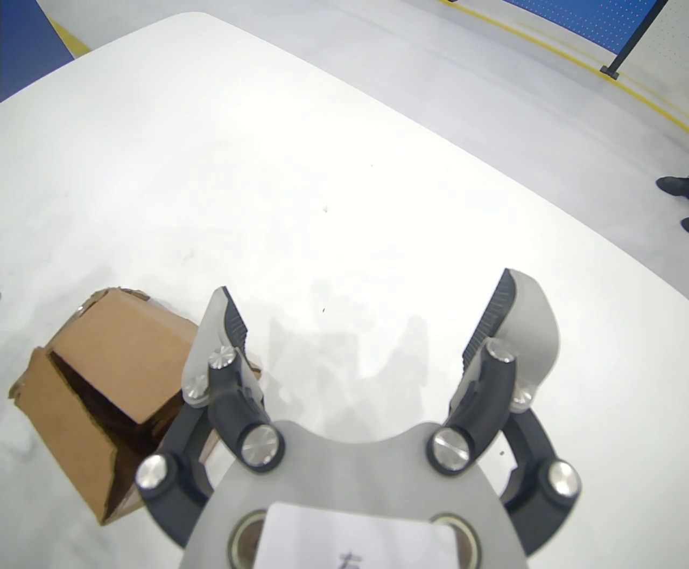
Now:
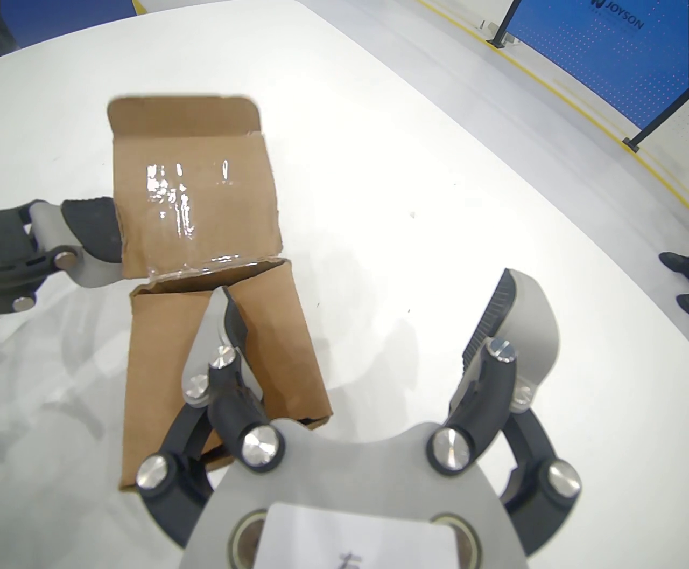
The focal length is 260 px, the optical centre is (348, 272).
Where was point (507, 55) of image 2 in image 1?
[465, 7]
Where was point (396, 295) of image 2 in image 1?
[309, 296]
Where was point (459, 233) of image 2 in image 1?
[376, 217]
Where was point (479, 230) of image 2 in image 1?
[398, 209]
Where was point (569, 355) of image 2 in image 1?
hidden
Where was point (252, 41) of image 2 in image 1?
[158, 68]
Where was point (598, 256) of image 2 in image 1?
[539, 207]
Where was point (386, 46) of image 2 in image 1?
[336, 26]
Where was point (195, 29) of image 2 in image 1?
[103, 71]
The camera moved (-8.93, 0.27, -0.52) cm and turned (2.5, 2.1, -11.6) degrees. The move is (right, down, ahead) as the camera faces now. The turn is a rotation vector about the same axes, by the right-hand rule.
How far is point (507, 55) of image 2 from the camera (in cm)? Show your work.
In image 1: (465, 7)
Lens distortion: too large to triangulate
Depth ≈ 224.1 cm
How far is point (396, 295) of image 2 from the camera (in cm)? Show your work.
In image 1: (309, 296)
Lens distortion: small
With the camera's turn undone = (309, 296) rotated by (-2.5, -2.1, 11.6) degrees = (294, 298)
Disparity in x = 294 - 396 = -102 px
Pixels from centre = 294 - 348 = -54 px
Depth = (focal length * move right - pixels from centre * move ahead) / disparity = (260 * (-8.93) - (-54) * (-0.52)) / (-102) = (-2321.8 - 28.08) / (-102) = -2349.88 / (-102) = 23.0 cm
